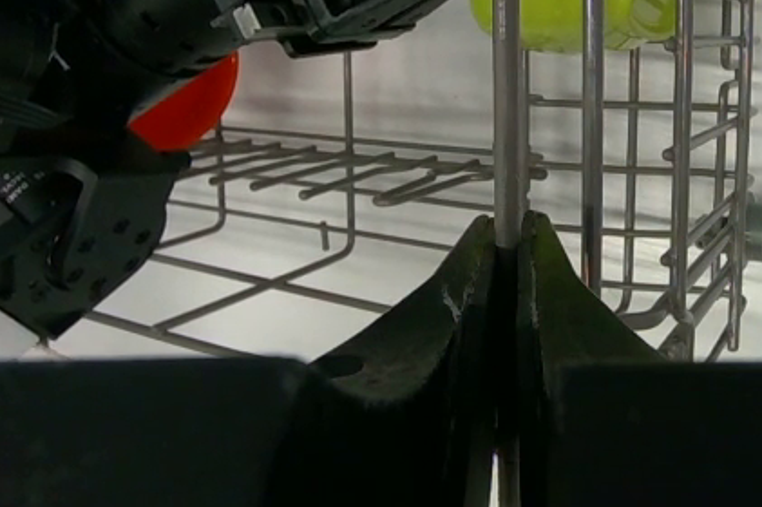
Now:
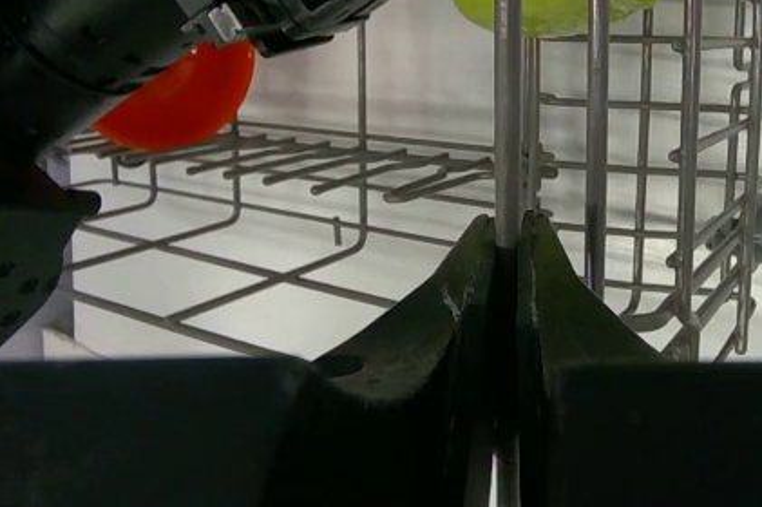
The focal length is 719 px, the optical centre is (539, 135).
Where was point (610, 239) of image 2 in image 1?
[605, 239]
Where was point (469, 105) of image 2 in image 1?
[457, 107]
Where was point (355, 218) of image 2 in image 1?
[343, 222]
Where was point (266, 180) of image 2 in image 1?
[253, 185]
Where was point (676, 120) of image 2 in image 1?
[666, 119]
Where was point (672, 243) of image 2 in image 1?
[665, 242]
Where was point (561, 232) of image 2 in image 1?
[558, 233]
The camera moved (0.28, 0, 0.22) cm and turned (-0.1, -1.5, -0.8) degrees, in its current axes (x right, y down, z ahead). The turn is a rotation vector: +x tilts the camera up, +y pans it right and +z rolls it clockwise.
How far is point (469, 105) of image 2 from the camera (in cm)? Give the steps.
Same point in image 1: (457, 107)
Lens distortion: small
Corrected for the turn = (457, 107) rotated by (0.1, 1.5, 0.8) degrees = (476, 105)
Shift in x = 476 − 469 = 7 px, too small to triangulate
Depth by eye ≈ 38.6 cm
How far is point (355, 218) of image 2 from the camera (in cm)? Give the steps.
Same point in image 1: (343, 222)
Lens distortion: small
Corrected for the turn = (343, 222) rotated by (0.1, 1.5, 0.8) degrees = (362, 218)
Shift in x = 362 − 355 = 7 px, too small to triangulate
Depth by eye ≈ 44.5 cm
